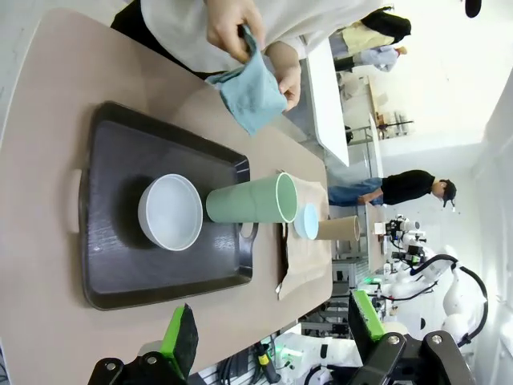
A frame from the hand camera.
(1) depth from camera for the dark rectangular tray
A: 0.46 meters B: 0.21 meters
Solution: A: 0.46 meters
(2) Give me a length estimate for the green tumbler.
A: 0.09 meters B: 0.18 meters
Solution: B: 0.18 meters
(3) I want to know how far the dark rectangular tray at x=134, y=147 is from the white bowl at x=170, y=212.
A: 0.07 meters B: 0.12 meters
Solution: B: 0.12 meters
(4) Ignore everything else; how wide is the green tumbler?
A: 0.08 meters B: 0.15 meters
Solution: A: 0.08 meters
